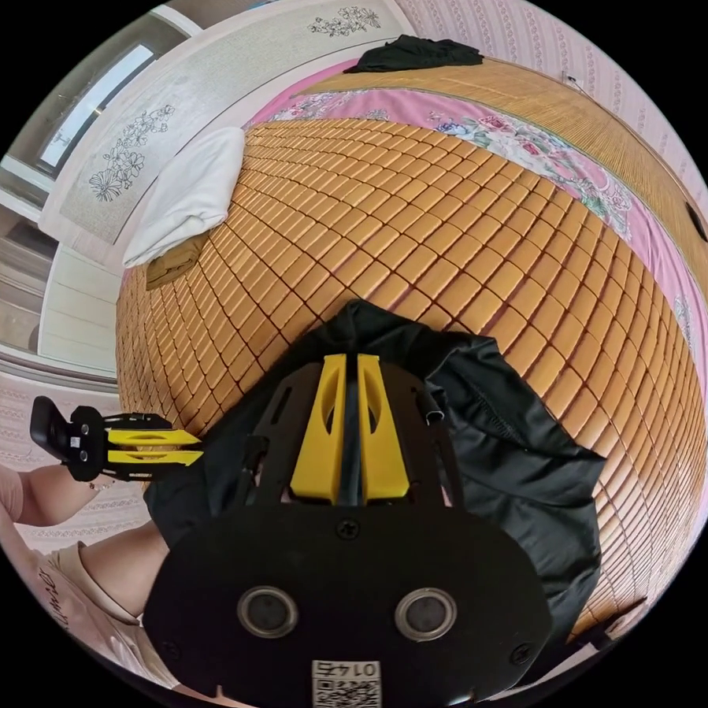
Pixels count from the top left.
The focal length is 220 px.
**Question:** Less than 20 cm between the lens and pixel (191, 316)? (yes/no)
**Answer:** no

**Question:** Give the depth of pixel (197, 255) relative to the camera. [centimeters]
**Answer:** approx. 29.8 cm

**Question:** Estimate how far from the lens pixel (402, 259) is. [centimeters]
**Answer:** approx. 18.8 cm

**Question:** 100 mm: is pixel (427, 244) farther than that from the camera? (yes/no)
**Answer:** yes

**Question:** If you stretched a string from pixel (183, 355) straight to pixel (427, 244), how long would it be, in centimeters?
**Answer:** approx. 34.2 cm

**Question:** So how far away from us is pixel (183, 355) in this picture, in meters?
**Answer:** approx. 0.265 m

